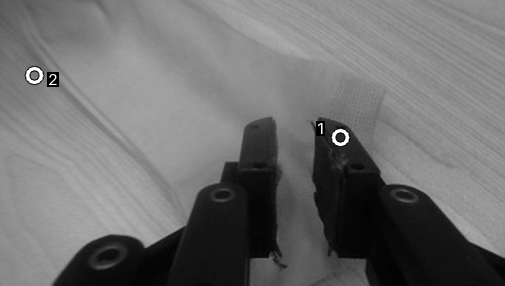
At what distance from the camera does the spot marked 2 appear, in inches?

6.2

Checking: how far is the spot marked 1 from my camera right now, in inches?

3.5

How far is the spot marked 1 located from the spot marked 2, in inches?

6.0

